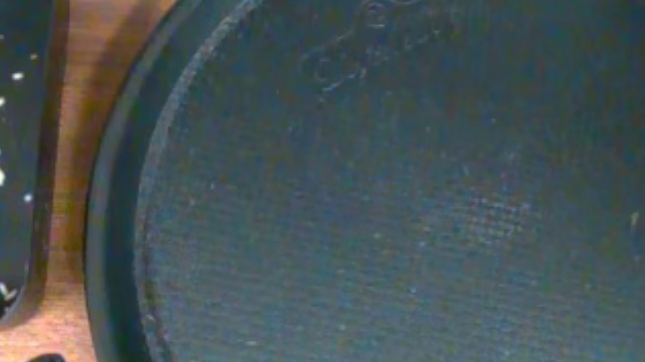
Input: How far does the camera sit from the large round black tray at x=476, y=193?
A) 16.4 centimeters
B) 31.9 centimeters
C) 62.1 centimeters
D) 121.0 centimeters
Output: B
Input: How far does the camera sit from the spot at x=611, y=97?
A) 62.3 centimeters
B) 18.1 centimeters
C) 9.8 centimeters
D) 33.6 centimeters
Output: D
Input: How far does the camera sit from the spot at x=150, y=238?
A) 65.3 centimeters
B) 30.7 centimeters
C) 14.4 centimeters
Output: B
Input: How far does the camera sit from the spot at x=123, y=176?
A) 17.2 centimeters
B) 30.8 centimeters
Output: B
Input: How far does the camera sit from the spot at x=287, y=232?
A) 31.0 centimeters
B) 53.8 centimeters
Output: A
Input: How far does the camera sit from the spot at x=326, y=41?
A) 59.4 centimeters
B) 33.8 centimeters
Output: B
